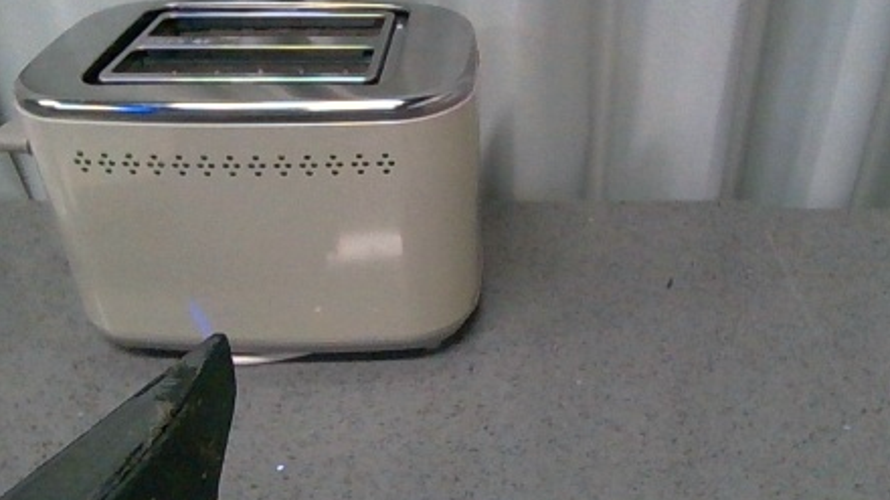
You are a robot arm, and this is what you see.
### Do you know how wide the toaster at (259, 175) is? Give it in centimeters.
23.8

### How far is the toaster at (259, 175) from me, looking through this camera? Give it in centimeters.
42.3

